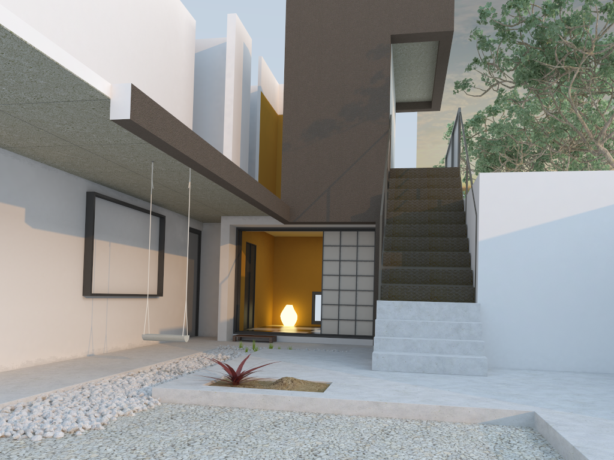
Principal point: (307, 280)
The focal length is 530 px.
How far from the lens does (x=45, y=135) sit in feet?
15.3

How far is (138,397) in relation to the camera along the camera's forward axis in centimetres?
427

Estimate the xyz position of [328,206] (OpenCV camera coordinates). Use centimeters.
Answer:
(35, -119, 863)

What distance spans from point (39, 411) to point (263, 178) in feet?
27.4

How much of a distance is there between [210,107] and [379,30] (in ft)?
11.7

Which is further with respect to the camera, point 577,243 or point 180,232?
point 180,232

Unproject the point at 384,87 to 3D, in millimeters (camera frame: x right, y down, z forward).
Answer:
(1241, -3099, 8526)

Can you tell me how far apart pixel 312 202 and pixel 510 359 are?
13.5 feet

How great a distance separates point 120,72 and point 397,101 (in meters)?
6.63

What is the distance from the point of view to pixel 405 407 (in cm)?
386

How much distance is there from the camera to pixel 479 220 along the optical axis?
6124 millimetres

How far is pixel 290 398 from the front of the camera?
4024 millimetres

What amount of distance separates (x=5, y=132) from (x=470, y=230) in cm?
531

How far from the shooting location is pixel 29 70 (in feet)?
10.8

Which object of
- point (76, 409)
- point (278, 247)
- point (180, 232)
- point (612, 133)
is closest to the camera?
point (76, 409)

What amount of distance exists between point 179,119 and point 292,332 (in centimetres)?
431

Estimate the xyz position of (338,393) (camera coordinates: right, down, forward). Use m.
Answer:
(0.25, 0.90, 4.16)

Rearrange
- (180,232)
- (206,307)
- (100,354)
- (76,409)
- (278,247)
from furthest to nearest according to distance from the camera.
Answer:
(278,247) → (206,307) → (180,232) → (100,354) → (76,409)

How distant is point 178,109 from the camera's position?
355 inches

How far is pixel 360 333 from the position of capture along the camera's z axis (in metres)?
9.24

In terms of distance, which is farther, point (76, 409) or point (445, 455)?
point (76, 409)

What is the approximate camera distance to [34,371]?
17.3 ft

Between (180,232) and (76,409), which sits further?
(180,232)
